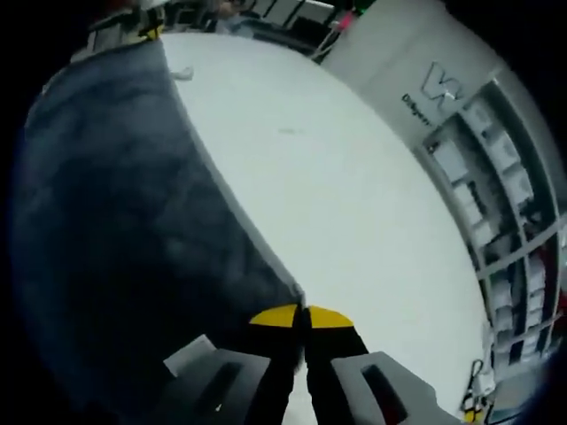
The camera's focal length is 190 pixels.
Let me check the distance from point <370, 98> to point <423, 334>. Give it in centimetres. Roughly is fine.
Around 243 centimetres.
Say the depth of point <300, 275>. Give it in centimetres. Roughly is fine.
13 centimetres, roughly.
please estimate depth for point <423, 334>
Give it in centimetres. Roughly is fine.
About 17 centimetres from the camera.
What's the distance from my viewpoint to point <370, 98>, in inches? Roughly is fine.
Around 71 inches.
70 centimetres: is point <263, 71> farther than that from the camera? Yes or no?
No.
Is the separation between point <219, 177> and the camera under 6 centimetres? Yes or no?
No.
